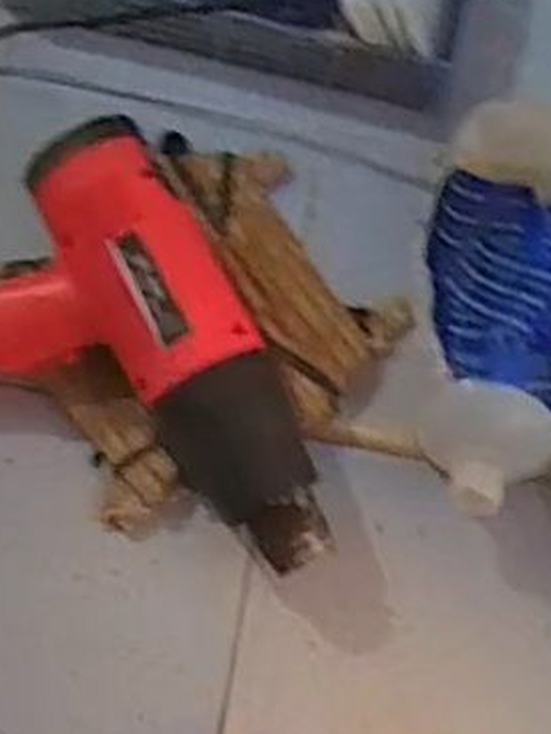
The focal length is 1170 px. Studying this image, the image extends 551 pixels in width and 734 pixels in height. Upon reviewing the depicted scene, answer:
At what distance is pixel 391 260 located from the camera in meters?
0.73

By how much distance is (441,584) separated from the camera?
63.8cm

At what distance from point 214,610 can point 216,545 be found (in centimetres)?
3.4

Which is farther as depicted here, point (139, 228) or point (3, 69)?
point (3, 69)

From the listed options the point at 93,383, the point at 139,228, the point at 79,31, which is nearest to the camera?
the point at 139,228

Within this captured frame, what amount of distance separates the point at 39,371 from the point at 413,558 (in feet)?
0.76

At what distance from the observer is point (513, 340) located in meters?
0.70

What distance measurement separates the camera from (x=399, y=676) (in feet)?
2.01

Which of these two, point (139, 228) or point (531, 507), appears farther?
point (531, 507)

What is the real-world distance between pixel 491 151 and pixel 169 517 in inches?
12.05

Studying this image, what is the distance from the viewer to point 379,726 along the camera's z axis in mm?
595

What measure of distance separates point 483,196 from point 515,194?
0.075 ft

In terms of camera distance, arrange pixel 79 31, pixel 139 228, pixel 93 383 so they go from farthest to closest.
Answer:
pixel 79 31 > pixel 93 383 > pixel 139 228

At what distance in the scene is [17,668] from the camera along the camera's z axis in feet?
1.99

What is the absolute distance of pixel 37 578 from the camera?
2.041 feet

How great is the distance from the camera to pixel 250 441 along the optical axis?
58.4 centimetres

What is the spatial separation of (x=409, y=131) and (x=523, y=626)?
30.9 centimetres

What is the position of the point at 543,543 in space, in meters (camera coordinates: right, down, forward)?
(0.147, 0.098, 0.647)

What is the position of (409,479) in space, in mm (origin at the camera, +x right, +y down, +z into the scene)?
(75, 63, 657)

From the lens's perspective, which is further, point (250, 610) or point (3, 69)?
point (3, 69)

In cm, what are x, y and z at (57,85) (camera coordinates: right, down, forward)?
(-13.7, -17.6, 74.1)

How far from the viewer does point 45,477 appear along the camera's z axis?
0.64 meters

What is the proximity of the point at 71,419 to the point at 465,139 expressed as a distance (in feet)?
0.97
